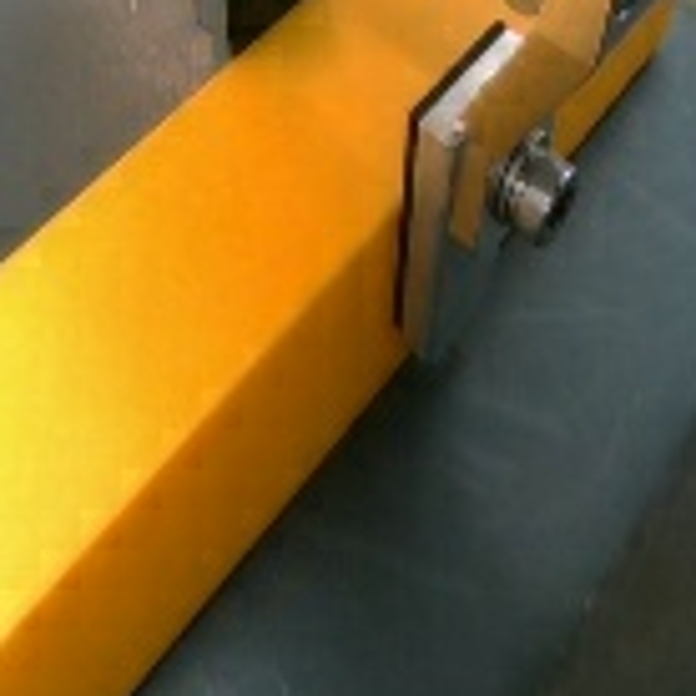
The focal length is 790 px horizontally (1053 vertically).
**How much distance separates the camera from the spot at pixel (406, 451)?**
14.5 centimetres

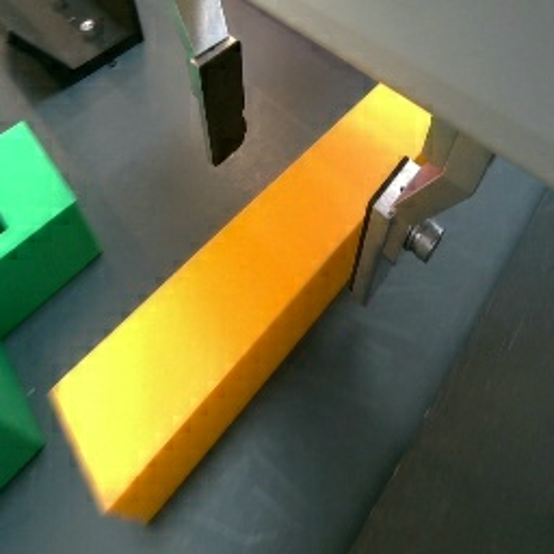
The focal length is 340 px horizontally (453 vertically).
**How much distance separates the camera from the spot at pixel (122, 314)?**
16.1 centimetres

